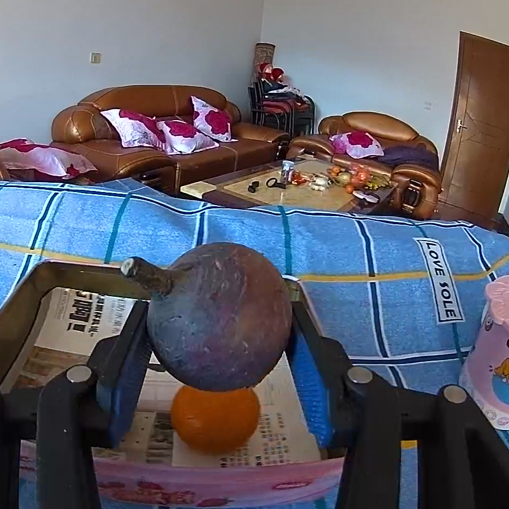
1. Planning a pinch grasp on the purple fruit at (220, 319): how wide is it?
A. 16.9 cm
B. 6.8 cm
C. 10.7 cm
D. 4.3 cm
D. 4.3 cm
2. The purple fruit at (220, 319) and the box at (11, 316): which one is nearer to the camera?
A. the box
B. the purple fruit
B. the purple fruit
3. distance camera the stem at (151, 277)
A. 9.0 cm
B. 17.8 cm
A. 9.0 cm
